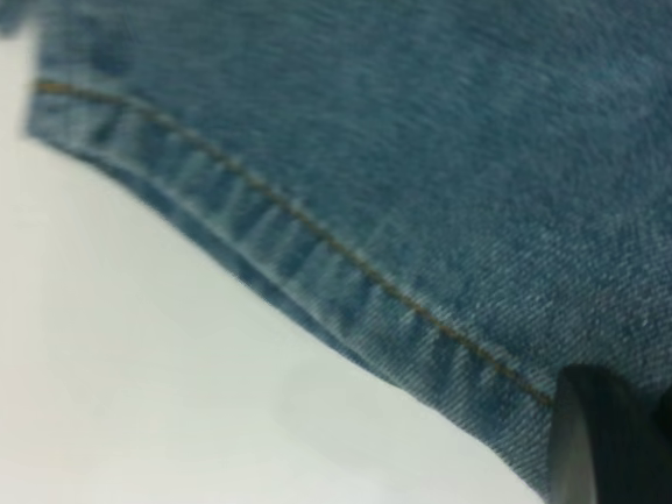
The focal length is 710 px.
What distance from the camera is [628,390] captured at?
113mm

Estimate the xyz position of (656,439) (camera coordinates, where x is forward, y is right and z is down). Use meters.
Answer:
(0.099, 0.044, 0.026)

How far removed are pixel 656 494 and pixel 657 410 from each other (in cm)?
3.6

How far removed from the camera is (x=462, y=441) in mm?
220

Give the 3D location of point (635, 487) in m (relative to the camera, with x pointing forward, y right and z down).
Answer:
(0.086, 0.036, 0.029)

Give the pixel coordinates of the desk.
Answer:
[124,414]

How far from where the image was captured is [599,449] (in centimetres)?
9.5

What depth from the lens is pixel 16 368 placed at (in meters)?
0.25

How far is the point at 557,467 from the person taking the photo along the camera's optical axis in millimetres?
117

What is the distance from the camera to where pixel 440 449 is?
22.3 cm

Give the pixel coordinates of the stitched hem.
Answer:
(301, 227)

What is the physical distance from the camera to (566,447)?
0.364 ft

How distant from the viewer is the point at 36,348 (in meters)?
0.25
